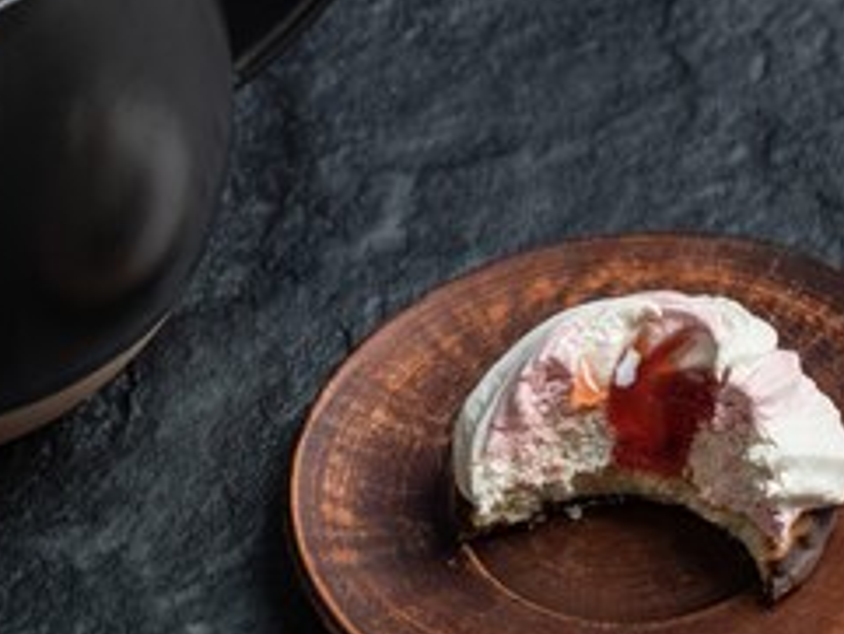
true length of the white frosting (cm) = 6
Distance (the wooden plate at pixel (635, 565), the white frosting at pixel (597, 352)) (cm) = 3
